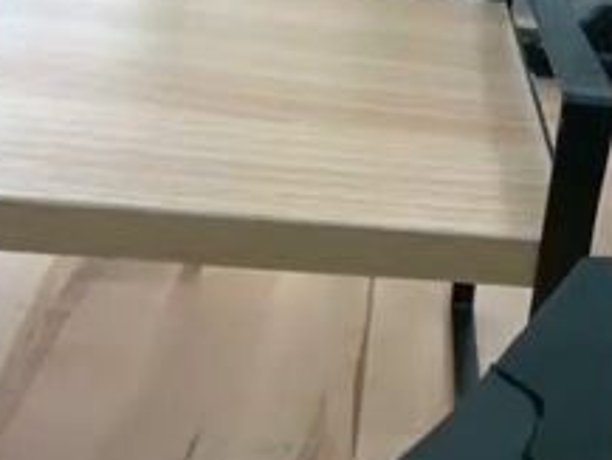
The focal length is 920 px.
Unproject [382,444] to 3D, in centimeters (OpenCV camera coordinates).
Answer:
(2.9, 7.9, 34.9)

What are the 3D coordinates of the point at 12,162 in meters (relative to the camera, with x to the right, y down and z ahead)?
(-0.058, -0.015, 0.208)

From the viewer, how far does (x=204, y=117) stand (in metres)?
0.234

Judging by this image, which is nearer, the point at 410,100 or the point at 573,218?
the point at 573,218

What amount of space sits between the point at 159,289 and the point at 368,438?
127mm

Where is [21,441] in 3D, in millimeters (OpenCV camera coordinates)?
(-92, 70, 352)

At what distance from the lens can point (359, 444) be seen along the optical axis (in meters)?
0.349

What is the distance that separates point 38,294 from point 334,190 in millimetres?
253

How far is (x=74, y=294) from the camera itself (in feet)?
1.407

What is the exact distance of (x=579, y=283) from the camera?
93 millimetres

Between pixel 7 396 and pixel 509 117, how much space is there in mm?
221

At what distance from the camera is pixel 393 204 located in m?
0.197

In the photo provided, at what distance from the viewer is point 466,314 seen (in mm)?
419

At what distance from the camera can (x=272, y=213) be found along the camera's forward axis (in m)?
0.193

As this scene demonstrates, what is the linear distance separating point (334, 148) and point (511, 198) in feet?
0.150

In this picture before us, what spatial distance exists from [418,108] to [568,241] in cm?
7.7

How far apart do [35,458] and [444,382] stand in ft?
0.483

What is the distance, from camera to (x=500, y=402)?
0.228 ft

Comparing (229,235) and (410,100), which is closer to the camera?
(229,235)

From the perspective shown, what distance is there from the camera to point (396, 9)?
32.8 centimetres
